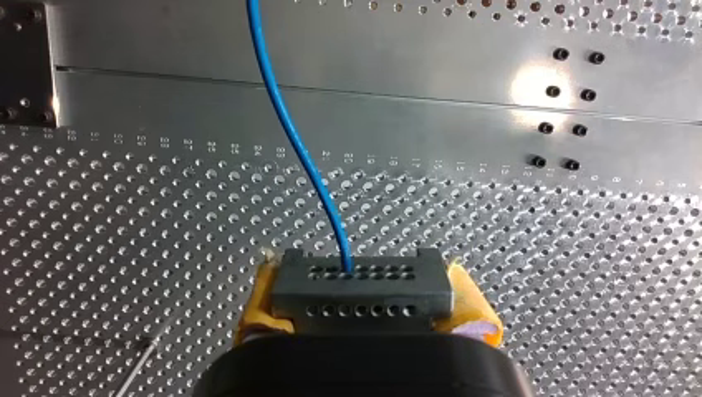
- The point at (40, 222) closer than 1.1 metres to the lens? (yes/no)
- yes
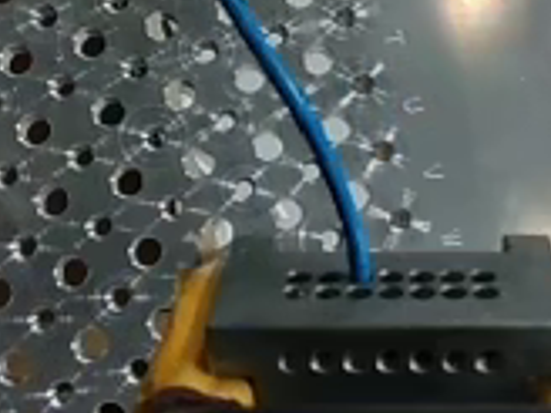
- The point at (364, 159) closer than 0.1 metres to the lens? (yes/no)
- no
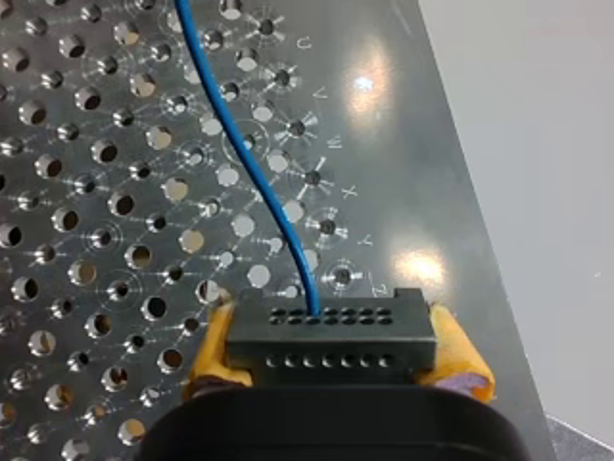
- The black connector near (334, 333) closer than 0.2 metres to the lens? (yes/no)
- yes
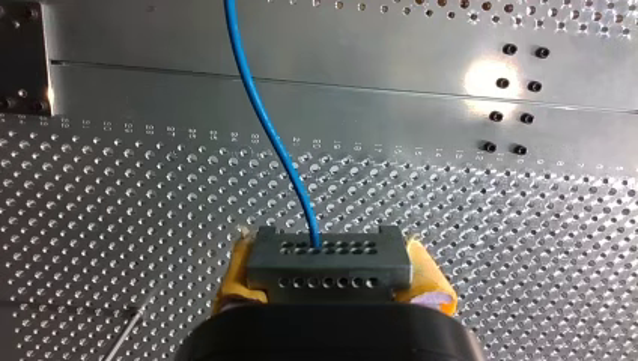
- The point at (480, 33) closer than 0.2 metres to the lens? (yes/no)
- no
